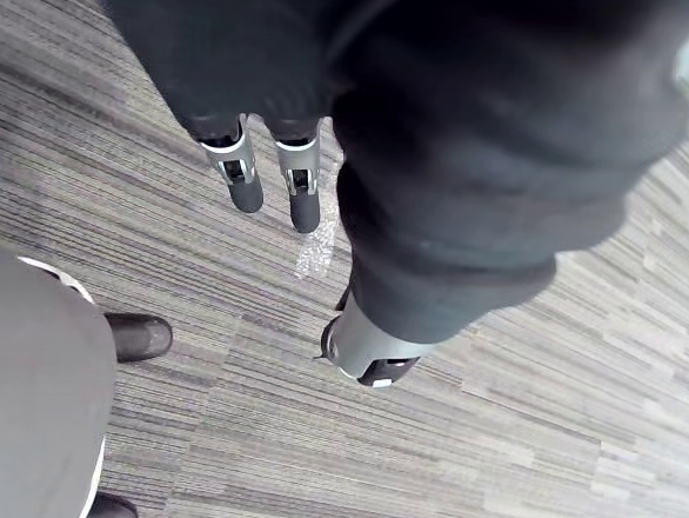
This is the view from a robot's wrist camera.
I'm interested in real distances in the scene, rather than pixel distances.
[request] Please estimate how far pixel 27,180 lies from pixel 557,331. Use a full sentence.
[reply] The distance from pixel 27,180 to pixel 557,331 is 39.6 inches.
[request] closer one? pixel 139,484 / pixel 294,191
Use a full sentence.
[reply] Of pixel 294,191 and pixel 139,484, the one nearer the lens is pixel 294,191.
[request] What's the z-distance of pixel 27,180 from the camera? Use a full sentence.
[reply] Relative to the camera, pixel 27,180 sits at a depth of 17.6 inches.
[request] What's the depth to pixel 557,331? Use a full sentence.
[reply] From the lens, pixel 557,331 is about 32.6 inches away.
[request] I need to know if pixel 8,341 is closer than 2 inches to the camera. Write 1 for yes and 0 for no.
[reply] 0
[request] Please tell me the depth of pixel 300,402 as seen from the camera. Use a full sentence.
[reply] Pixel 300,402 is at a depth of 22.5 inches.
